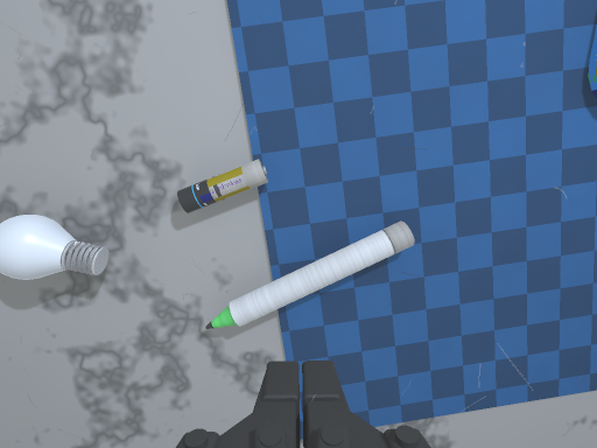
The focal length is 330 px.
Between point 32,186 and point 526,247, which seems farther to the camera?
point 526,247

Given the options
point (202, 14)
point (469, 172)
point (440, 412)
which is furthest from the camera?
point (440, 412)

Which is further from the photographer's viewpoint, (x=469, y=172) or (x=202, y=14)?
(x=469, y=172)

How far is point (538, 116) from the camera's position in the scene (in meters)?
0.198

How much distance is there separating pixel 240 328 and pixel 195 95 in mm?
147

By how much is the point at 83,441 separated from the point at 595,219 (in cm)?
37.3

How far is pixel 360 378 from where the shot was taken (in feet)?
0.737

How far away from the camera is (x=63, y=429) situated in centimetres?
22.2

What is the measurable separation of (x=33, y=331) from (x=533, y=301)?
32.8 cm

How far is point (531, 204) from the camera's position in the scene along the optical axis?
0.208 metres

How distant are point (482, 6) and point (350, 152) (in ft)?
0.357

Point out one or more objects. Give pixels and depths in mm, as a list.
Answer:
- bulb (44, 250): 170 mm
- marker (315, 275): 192 mm
- battery (223, 186): 182 mm

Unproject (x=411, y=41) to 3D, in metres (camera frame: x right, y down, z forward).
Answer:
(0.064, -0.104, 0.186)

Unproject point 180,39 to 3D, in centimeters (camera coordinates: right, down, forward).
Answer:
(-6.6, -10.3, 18.2)

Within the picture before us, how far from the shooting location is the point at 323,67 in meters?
0.186

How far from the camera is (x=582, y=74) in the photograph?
7.67 inches

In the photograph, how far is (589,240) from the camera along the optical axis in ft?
0.705

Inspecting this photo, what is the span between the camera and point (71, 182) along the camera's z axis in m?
0.193
